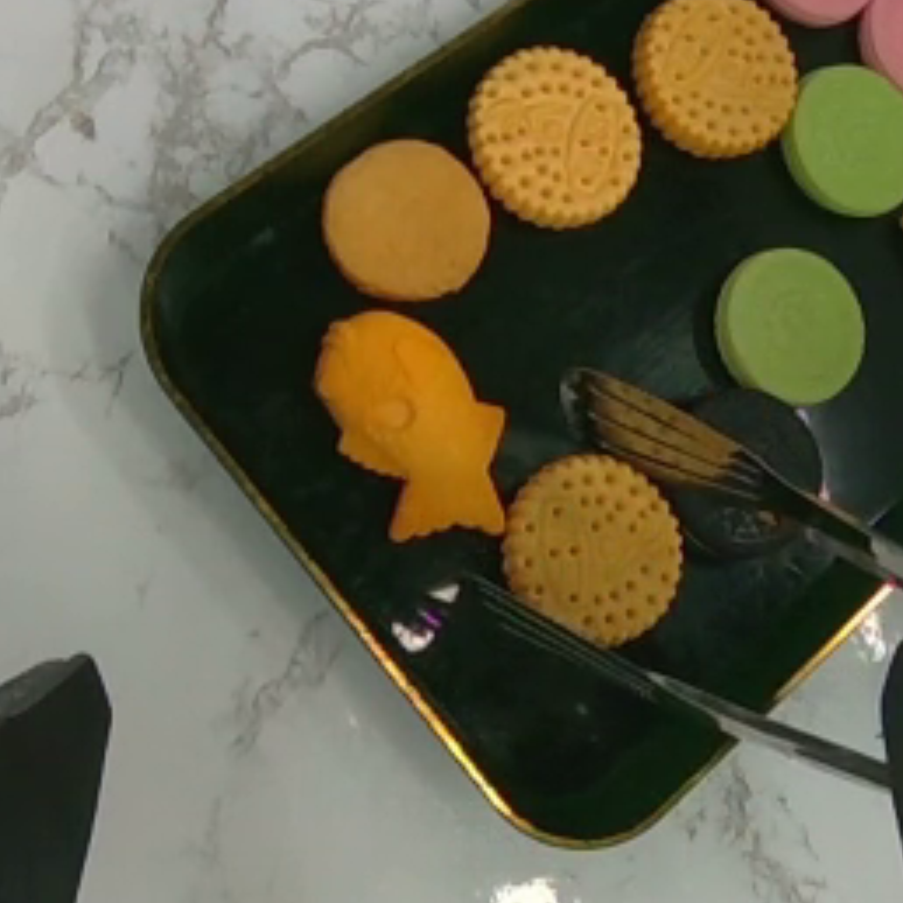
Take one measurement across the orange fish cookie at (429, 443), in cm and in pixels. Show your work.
Real span: about 6.0 cm
Endpoints: (355, 316), (480, 531)
Apparent span = sqrt((480 - 355)^2 + (531 - 316)^2) = 249 px
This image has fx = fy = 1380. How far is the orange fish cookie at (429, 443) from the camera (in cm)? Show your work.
Depth = focal length * real span / apparent span = 1380 * 6.0 / 249 = 33.3 cm
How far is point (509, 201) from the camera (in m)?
0.353
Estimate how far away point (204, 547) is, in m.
0.329
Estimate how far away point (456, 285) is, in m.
0.345
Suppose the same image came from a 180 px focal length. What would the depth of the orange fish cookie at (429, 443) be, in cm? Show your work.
Depth = focal length * real span / apparent span = 180 * 6.0 / 249 = 4.3 cm
